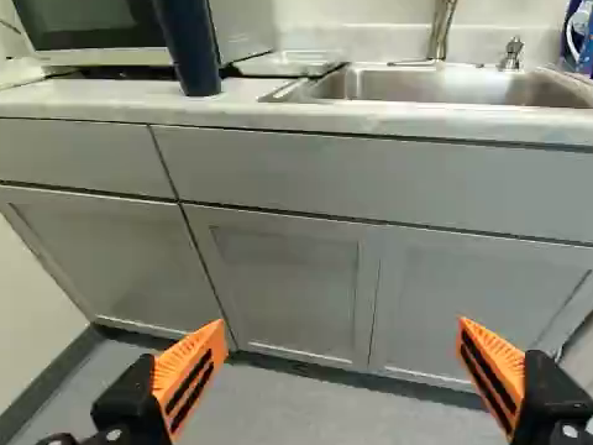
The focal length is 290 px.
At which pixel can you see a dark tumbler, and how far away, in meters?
(185, 33), 0.563 meters

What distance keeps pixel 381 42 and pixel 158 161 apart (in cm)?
73.1

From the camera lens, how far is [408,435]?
0.742 metres

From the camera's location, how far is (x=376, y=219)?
1.864ft

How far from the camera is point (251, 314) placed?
88.6 centimetres

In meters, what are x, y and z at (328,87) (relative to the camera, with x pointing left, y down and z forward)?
(-0.081, -0.326, 0.763)

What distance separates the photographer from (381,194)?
0.534 metres

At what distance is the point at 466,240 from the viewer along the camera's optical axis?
523 mm

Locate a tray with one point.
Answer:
(287,66)

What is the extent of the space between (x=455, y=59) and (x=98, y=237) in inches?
44.74

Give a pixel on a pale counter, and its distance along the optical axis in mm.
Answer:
(106, 100), 636 mm

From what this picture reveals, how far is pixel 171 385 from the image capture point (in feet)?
0.415

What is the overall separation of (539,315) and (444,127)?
18.99 inches

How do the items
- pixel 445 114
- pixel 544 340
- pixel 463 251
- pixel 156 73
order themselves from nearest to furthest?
pixel 445 114 < pixel 463 251 < pixel 544 340 < pixel 156 73

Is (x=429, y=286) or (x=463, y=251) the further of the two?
(x=429, y=286)

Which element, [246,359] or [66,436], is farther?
[246,359]

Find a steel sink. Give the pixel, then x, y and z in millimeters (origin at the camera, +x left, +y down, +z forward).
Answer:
(451, 85), at (-423, -371, 803)

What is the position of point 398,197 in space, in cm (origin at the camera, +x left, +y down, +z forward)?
(-18.5, -4.6, 52.5)

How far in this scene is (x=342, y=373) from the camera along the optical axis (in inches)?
36.47

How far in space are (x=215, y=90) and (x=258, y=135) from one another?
0.144m

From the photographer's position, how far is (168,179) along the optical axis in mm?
676
